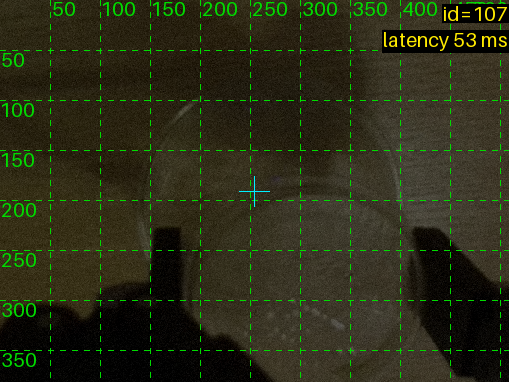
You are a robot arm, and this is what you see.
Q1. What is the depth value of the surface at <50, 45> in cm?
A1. 19.6 cm.

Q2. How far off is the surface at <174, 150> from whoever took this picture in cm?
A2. 21.2 cm.

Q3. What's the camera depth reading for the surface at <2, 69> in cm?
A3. 19.6 cm.

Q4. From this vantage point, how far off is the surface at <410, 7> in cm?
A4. 20.8 cm.

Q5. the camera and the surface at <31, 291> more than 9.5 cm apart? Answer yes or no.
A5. Yes.

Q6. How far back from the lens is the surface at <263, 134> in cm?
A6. 21.2 cm.

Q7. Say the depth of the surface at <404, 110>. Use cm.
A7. 21.9 cm.

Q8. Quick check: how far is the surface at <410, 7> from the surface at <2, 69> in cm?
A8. 13.6 cm.

